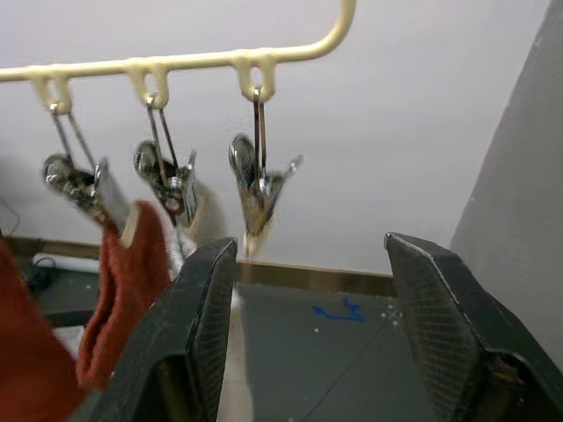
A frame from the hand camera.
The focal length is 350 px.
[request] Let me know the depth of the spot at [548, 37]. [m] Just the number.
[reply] 0.672
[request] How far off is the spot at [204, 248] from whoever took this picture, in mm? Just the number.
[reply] 91
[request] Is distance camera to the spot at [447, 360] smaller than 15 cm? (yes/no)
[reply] Yes.
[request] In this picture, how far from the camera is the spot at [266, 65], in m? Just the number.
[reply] 0.181
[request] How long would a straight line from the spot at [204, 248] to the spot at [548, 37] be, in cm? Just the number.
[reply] 87.4
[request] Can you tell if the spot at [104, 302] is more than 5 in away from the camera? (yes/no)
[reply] Yes.
